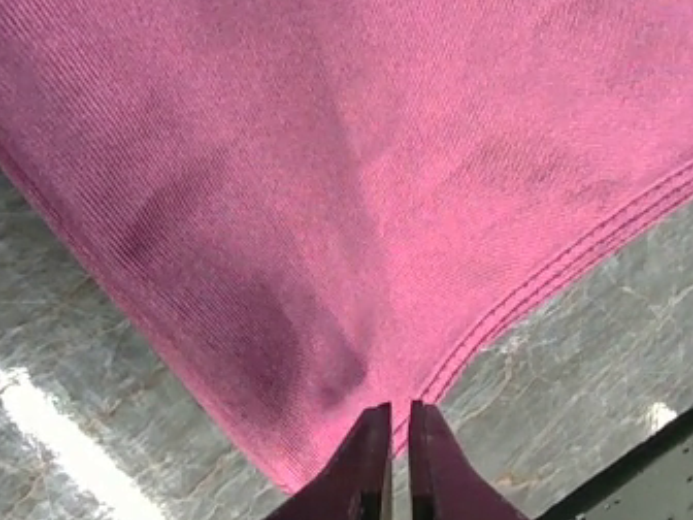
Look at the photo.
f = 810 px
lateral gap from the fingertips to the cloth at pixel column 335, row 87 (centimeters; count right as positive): -1.0
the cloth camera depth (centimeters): 13.0
